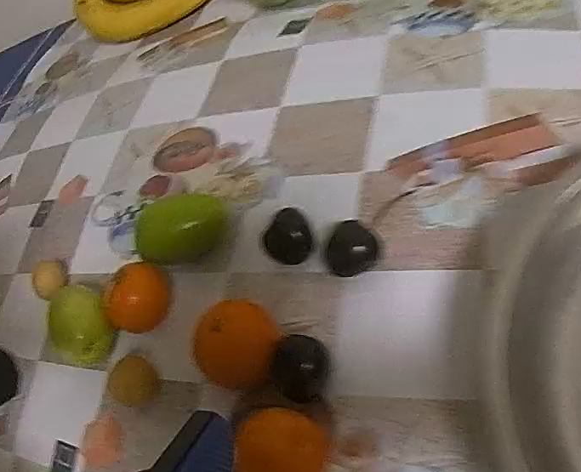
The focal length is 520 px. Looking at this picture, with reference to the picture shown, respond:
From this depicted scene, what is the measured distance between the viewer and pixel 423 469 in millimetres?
186

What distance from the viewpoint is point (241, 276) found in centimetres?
27.3

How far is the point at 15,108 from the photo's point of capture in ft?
1.729

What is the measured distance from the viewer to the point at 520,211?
0.762ft

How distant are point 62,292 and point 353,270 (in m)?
0.162

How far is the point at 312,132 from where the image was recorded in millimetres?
313

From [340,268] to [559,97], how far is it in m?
0.161

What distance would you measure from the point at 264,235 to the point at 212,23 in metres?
0.279

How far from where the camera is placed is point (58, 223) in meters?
0.366

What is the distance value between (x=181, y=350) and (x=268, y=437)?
9.0cm

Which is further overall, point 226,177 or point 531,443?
point 226,177

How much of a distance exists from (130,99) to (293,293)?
0.849 feet

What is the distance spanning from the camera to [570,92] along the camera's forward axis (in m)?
0.262

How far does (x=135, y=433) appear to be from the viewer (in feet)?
0.805

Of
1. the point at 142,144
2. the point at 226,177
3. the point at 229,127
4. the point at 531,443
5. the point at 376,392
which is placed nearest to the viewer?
the point at 531,443

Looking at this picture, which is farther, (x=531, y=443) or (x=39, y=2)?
(x=39, y=2)

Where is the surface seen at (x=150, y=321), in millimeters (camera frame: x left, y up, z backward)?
(75, -43, -265)

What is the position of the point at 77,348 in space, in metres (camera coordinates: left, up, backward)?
(0.116, -0.055, -0.257)

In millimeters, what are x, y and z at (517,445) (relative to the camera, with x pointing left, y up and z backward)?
(-72, -70, -150)

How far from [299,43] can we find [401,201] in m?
0.176

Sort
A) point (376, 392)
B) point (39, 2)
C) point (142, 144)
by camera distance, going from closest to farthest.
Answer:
1. point (376, 392)
2. point (142, 144)
3. point (39, 2)

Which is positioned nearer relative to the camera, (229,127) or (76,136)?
(229,127)

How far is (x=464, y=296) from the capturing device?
220 millimetres
